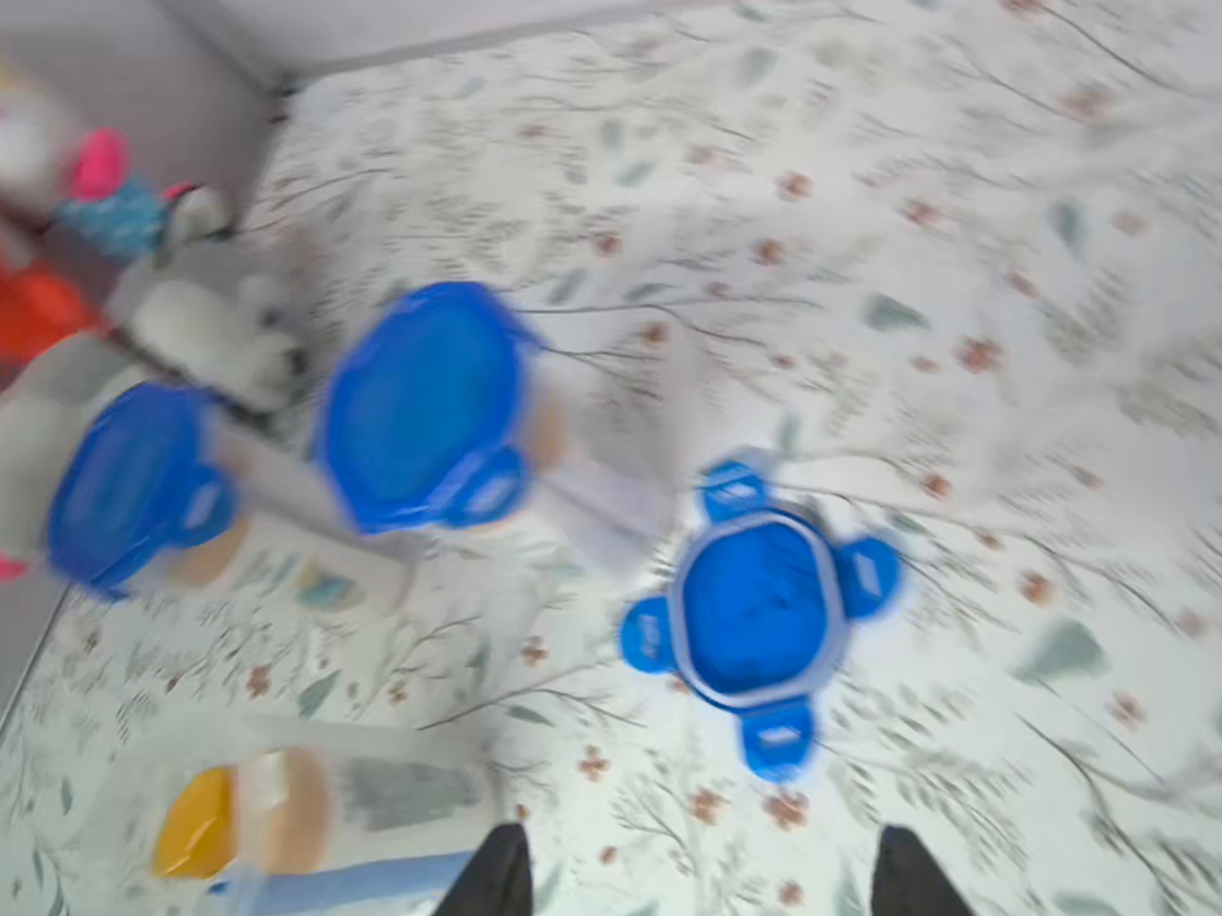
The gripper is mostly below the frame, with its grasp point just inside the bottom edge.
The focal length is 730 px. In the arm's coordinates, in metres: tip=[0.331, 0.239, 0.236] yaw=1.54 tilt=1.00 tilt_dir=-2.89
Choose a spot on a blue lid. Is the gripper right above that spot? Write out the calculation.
Blue lid: at (144, 502)
Spot straight below the gripper: (938, 864)
Offset right in the picture ≈ -0.278 m
Offset up in the picture ≈ 0.120 m
Picture right, in the arm's axes = (cos(yaw), sin(yaw)) = (cos(1.54), sin(1.54)) = (0.031, 1.000)
Picture up, in the arm's axes = (-sin(yaw), cos(yaw)) = (-1.000, 0.031)
Move = offset right × picture right + offset up × picture up = -0.278 × (0.031, 1.000) + 0.120 × (-1.000, 0.031) = (-0.129, -0.274) m
New position = tip + move = (0.331, 0.239) + (-0.129, -0.274) = (0.202, -0.035) m
Length of the move = √((-0.129)² + (-0.274)²) = 0.303 m
Lined up (within 0.02 m)? 0.303 ≥ 0.02, so no
